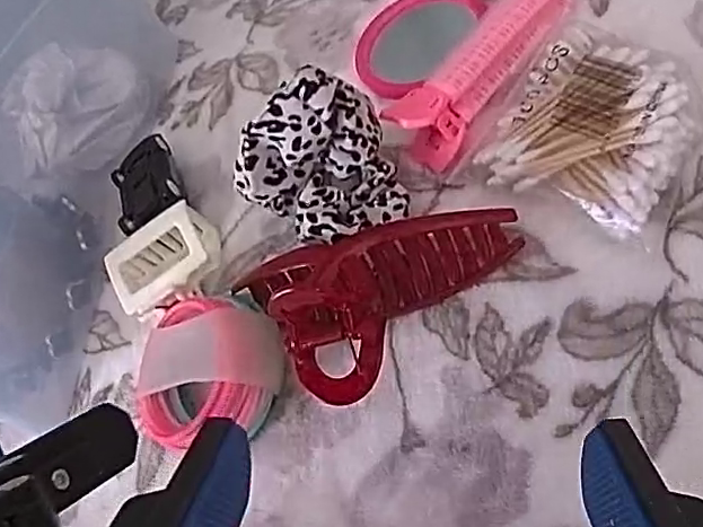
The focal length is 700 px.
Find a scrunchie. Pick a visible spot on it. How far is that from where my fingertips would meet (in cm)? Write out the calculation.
Where the fingertips would meet: pixel (413, 438), depth ~ 12.9 cm
Scrunchie: pixel (312, 161), depth ~ 26.7 cm
Ahead = object depth - fingertip depth = 26.7 - 12.9 = 13.8 cm
Right of the fingertips ~ -3.8 cm
Down from the fingertips ~ -7.0 cm
Distance = sqrt(ahead**2 + right**2 + down**2) = sqrt(13.8**2 + (-3.8)**2 + (-7.0)**2) = 15.9 cm
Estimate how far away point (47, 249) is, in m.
0.314
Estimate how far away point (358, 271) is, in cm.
23.7
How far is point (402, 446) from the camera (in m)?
0.241
